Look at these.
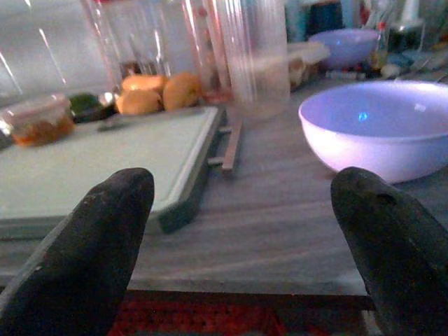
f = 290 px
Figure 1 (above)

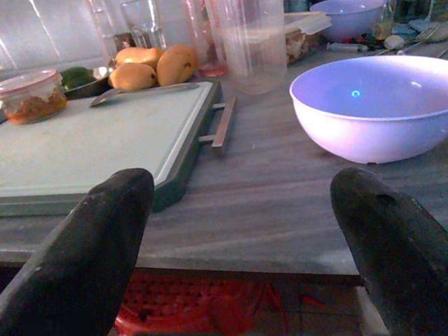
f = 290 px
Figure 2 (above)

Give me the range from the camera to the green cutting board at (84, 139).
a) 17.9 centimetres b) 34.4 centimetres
b) 34.4 centimetres
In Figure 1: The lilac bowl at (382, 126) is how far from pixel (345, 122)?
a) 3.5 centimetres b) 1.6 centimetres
a) 3.5 centimetres
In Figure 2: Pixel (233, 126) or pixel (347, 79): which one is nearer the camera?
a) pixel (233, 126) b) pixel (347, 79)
b) pixel (347, 79)
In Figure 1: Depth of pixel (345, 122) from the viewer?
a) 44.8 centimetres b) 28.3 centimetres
b) 28.3 centimetres
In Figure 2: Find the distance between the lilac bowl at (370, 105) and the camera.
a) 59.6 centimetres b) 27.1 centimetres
b) 27.1 centimetres
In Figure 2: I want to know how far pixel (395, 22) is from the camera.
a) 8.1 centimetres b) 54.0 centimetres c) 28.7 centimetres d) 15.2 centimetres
b) 54.0 centimetres
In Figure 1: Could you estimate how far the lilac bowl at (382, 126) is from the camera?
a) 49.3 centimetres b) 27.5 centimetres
b) 27.5 centimetres
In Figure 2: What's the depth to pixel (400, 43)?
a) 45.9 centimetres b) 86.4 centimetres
a) 45.9 centimetres
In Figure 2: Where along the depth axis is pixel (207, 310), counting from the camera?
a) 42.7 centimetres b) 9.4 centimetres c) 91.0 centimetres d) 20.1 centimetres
a) 42.7 centimetres
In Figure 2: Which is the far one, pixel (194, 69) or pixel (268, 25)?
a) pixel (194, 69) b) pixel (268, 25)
a) pixel (194, 69)
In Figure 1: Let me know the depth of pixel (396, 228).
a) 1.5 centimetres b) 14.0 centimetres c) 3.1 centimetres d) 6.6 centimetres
d) 6.6 centimetres
